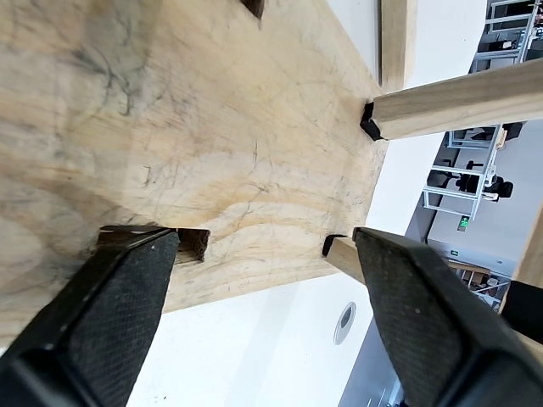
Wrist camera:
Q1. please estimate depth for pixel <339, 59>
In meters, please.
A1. 0.137 meters

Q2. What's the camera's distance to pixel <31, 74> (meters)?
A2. 0.063 meters

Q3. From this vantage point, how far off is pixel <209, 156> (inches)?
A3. 3.7 inches

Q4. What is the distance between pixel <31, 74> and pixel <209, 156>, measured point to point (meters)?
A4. 0.051 meters

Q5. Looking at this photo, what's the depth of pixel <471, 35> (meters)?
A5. 0.421 meters

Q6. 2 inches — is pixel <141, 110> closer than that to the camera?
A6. no

